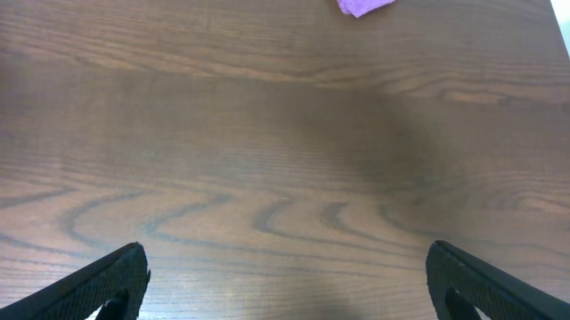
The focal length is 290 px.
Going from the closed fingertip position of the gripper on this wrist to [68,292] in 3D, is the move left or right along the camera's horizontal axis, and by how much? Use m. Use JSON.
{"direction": "left", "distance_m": 0.047}

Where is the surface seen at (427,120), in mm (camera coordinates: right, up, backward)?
(227, 60, -452)

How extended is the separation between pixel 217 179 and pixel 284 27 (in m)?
0.273

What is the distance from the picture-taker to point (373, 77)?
18.24 inches

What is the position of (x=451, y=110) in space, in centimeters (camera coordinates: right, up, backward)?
(27.2, 7.8, -46.3)

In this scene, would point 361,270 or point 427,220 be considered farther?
point 427,220

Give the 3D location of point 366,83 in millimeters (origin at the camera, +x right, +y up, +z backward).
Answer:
(134, 120, -459)

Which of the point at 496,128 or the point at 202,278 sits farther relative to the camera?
the point at 496,128

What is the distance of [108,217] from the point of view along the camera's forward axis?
1.161 feet

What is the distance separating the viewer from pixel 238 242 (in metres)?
0.364

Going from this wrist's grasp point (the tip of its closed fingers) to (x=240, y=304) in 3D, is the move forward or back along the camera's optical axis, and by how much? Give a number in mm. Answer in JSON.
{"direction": "forward", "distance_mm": 250}

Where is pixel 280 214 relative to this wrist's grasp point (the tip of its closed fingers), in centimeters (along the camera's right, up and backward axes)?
(-0.3, -3.9, -28.6)

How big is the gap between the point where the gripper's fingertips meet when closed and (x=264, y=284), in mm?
287

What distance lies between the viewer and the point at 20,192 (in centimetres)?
34.9

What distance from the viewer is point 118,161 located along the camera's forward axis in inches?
14.76

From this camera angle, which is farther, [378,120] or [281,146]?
[378,120]

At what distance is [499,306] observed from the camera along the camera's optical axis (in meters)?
0.065

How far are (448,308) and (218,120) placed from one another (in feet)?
1.202

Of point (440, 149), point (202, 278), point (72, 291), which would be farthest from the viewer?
point (440, 149)

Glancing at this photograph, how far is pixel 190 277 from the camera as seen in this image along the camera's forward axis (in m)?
0.346

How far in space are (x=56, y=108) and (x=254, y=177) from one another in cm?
28.2

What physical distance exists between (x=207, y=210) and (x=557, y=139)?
0.569 meters

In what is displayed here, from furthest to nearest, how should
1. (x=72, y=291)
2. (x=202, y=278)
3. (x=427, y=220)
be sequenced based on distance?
(x=427, y=220) → (x=202, y=278) → (x=72, y=291)

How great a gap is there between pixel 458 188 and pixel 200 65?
1.391 feet

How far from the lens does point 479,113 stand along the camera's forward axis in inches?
18.47

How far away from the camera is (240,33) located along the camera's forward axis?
45.7 centimetres

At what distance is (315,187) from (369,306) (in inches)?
6.47
